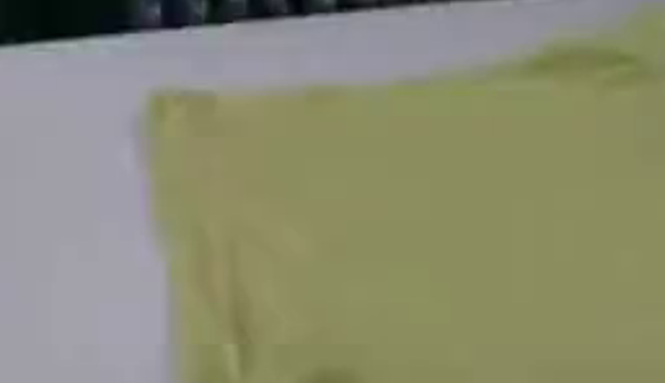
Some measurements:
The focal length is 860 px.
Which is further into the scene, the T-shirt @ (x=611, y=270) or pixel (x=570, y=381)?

The T-shirt @ (x=611, y=270)

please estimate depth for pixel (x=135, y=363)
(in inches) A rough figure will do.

14 inches

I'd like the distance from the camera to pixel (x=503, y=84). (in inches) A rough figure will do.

23 inches

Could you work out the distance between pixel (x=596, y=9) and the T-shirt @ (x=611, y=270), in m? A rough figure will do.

0.38 meters

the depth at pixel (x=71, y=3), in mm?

945 millimeters

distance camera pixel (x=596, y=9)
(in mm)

720 millimeters

